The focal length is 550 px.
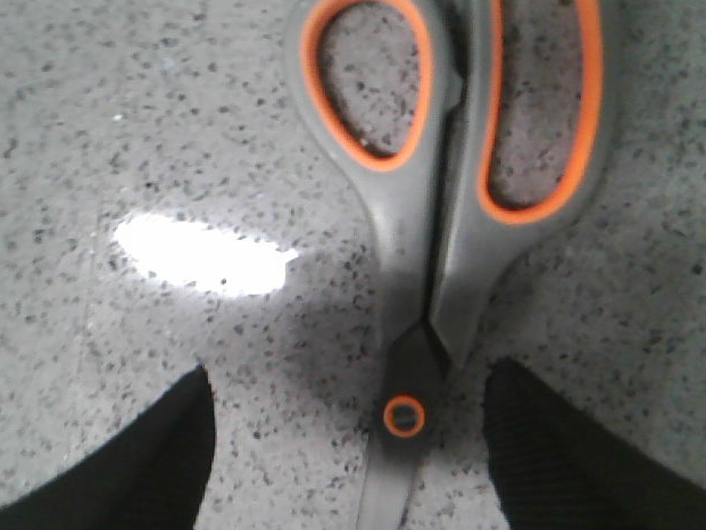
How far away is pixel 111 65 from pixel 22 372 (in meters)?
0.091

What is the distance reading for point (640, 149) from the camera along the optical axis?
13.8cm

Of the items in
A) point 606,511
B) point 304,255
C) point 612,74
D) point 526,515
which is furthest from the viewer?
point 304,255

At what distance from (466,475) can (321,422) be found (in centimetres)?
4.2

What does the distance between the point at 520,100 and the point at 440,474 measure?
0.332 feet

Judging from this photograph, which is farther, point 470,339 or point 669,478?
point 470,339

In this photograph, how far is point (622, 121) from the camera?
0.137 meters

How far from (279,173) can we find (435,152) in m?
0.042

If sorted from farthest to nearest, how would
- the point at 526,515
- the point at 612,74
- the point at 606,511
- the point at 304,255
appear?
1. the point at 304,255
2. the point at 612,74
3. the point at 526,515
4. the point at 606,511

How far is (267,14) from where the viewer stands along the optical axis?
0.470 feet

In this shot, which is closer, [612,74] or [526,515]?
[526,515]

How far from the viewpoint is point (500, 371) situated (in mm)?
108

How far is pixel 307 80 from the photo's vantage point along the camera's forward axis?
0.137 meters

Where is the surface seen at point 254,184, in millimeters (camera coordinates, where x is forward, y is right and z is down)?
(149, -27, -22)

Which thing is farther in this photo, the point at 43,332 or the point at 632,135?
the point at 43,332

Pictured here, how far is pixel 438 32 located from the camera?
131 millimetres

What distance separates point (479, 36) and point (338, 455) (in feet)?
0.377

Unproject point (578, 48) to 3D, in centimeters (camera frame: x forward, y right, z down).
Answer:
(13.5, 5.5, -5.3)

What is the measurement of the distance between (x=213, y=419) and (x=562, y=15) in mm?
122

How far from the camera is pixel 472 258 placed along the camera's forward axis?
13.6 cm

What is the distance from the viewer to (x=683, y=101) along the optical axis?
0.135 meters

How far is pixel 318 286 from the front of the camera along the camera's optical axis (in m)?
0.151

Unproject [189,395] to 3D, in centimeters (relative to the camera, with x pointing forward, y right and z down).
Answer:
(10.1, -2.9, 2.3)
